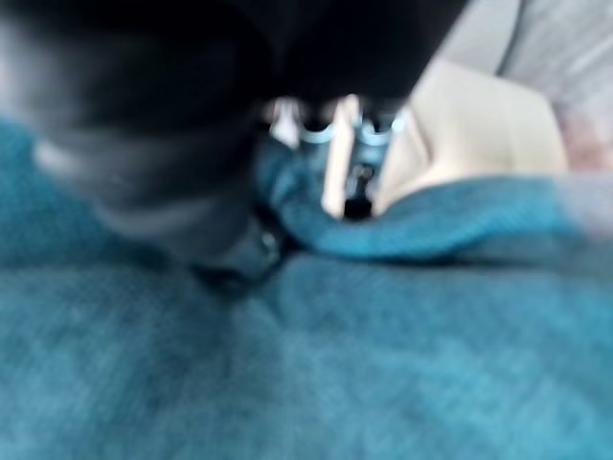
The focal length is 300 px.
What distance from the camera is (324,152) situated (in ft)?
0.394

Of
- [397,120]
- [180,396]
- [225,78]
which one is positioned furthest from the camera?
[397,120]

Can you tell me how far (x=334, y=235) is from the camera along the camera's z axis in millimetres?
104

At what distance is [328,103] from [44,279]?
89mm

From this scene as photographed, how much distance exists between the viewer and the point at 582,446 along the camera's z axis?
84mm

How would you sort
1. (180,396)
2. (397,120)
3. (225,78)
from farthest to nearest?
(397,120), (180,396), (225,78)

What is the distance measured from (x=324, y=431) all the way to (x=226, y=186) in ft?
0.239

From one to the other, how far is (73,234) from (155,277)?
2.3 cm

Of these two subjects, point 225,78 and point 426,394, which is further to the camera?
point 426,394

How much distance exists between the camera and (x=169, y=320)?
0.275 feet

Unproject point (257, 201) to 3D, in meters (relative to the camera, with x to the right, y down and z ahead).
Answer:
(-0.011, -0.013, 0.094)

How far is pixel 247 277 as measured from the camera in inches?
3.98

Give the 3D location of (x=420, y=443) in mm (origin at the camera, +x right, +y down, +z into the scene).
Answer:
(40, 62, 95)

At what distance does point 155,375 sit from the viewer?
0.254ft

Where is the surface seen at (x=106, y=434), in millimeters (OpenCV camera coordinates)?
(-42, 43, 68)

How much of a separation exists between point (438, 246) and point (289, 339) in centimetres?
5.9

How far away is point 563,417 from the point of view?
8.9 centimetres

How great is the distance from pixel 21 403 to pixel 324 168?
0.114 metres

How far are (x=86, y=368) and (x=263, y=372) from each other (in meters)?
0.044

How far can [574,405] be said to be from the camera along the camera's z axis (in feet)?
0.291

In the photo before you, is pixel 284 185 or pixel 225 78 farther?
pixel 284 185

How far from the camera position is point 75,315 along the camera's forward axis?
0.248ft
